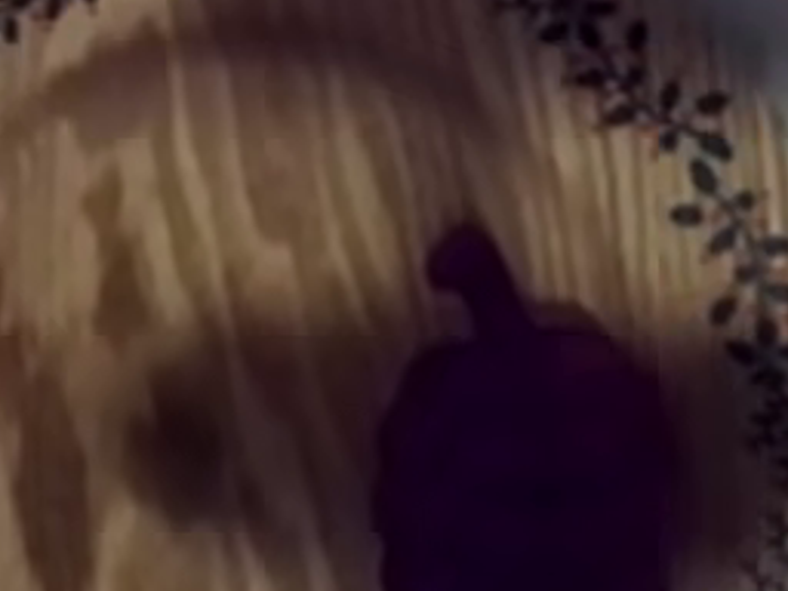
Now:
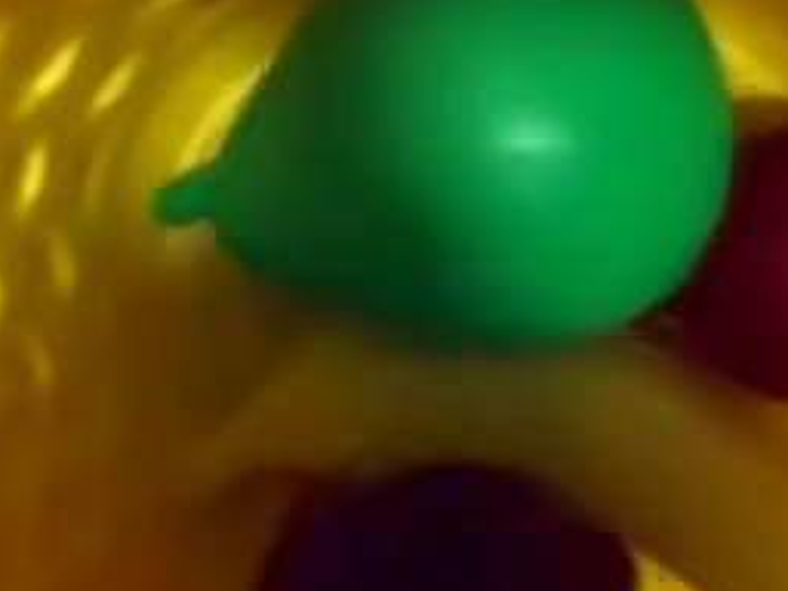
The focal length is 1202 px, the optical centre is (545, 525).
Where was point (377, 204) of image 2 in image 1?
out of view
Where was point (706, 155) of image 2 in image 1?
out of view
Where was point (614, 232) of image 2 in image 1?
out of view
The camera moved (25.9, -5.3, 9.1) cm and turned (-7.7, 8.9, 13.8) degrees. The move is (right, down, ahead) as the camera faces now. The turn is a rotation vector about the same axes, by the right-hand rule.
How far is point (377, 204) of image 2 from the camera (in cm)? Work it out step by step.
Same point in image 1: out of view, so can't triangulate
Depth ~ 15.2 cm
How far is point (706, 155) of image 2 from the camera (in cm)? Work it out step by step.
Same point in image 1: out of view, so can't triangulate
Depth ~ 15.2 cm
